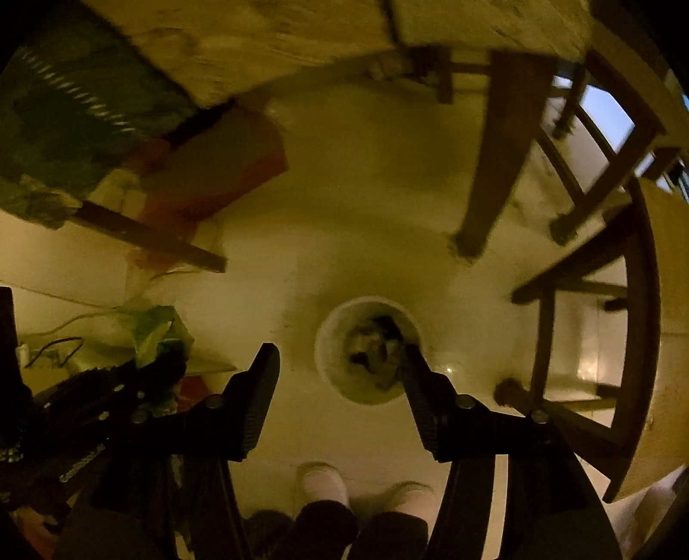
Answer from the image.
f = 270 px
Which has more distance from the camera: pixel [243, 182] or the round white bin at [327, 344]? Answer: pixel [243, 182]
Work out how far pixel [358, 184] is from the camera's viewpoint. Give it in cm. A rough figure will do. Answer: 63 cm
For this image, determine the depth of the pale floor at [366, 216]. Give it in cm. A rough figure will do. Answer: 61 cm
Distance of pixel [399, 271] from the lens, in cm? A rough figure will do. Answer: 56 cm
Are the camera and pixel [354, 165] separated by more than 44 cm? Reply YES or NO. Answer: YES
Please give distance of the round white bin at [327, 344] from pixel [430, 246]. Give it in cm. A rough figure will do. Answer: 31 cm
